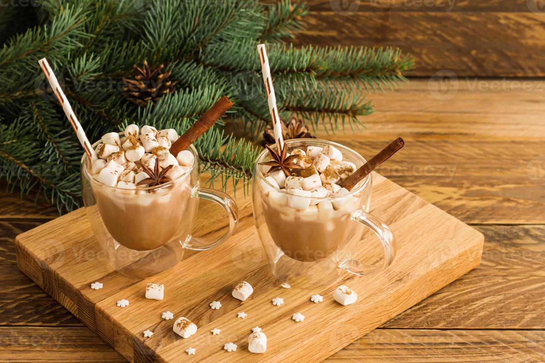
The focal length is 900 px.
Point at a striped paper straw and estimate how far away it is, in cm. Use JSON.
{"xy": [270, 96], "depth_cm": 69.8}
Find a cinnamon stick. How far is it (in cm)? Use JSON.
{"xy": [372, 164], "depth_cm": 66.9}
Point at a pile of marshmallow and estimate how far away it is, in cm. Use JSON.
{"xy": [137, 155], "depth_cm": 68.0}
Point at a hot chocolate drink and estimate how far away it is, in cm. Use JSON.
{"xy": [143, 186], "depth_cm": 66.4}
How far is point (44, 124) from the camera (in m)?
0.81
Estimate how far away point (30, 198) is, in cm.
83.9
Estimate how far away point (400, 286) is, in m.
0.71
